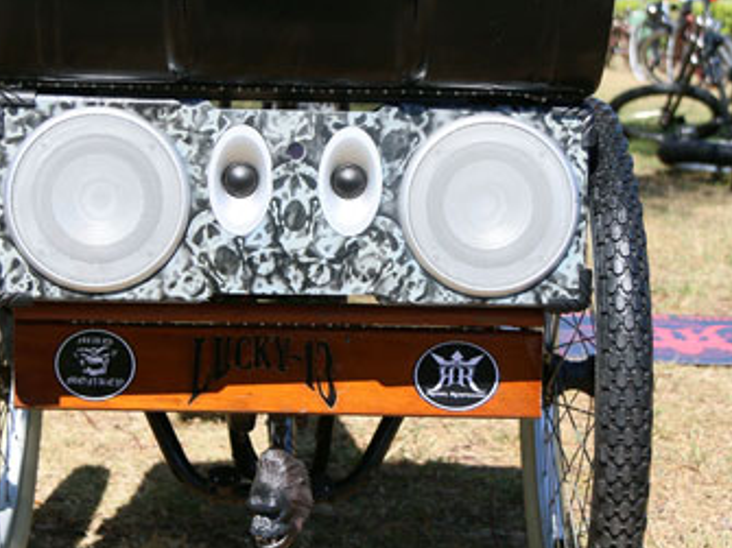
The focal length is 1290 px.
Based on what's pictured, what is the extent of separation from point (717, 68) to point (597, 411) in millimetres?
7920

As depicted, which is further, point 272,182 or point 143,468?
point 143,468

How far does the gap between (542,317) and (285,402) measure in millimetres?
486

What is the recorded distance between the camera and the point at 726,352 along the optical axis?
461 centimetres

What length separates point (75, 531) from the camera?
3.15m

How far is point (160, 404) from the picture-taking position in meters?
2.30

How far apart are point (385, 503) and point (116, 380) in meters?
1.25

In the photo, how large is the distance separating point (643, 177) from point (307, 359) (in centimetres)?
691

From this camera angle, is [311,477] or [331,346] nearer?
[331,346]

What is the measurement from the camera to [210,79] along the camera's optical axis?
235 cm

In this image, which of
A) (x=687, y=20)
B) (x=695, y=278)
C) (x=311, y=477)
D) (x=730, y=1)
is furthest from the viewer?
(x=730, y=1)

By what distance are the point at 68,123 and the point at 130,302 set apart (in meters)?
0.33

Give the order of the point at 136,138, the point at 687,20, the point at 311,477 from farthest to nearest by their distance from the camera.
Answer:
the point at 687,20, the point at 311,477, the point at 136,138

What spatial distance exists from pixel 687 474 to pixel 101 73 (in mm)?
2049

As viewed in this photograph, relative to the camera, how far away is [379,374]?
2312 mm

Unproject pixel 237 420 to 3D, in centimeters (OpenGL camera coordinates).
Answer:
(-27, -31, -276)

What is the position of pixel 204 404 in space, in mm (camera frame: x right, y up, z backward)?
(-286, -231, -2298)

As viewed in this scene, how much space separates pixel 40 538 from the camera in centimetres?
311

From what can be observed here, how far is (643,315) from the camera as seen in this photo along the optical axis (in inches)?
85.7

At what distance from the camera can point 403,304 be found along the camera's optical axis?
2.27m

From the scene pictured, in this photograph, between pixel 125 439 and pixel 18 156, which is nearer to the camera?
pixel 18 156

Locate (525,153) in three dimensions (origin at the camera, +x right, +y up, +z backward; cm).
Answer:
(27, 20, -218)

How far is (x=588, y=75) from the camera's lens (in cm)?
235
